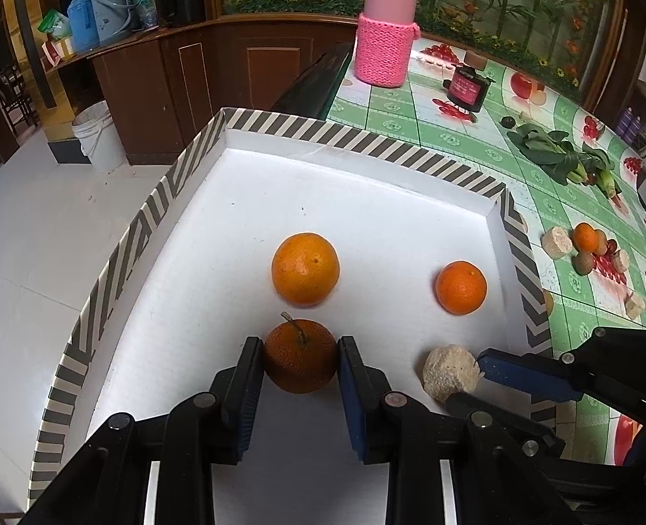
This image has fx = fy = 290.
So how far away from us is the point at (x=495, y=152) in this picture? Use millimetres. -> 284
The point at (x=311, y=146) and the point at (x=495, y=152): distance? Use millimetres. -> 237
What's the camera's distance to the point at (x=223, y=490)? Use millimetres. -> 92
